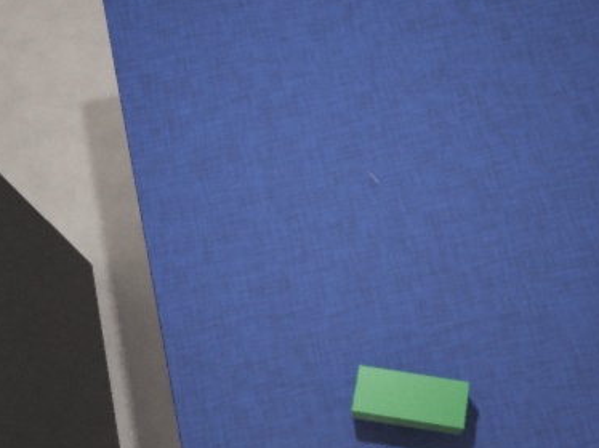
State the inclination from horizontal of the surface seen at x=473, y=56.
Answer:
0 degrees
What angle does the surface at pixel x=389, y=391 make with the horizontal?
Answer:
0 degrees
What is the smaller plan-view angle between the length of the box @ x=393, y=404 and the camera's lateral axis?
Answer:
11 degrees
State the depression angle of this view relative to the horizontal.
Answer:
66 degrees
